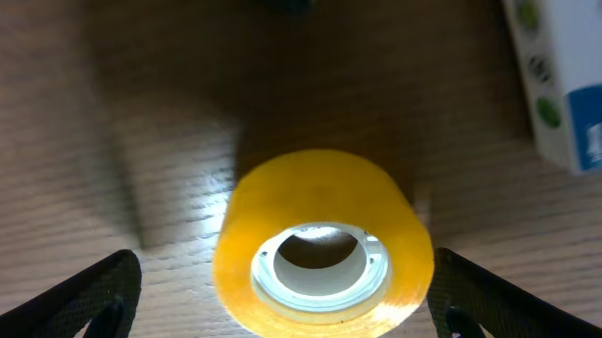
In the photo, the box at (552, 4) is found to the right of the gripper.
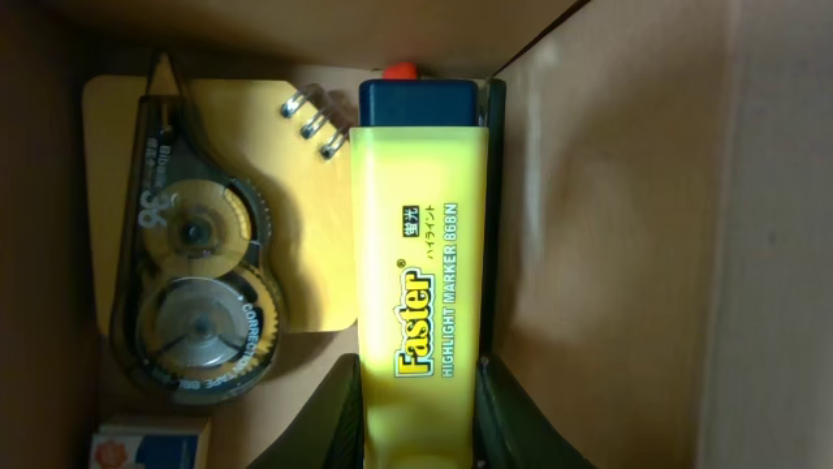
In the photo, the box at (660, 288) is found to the right of the gripper.
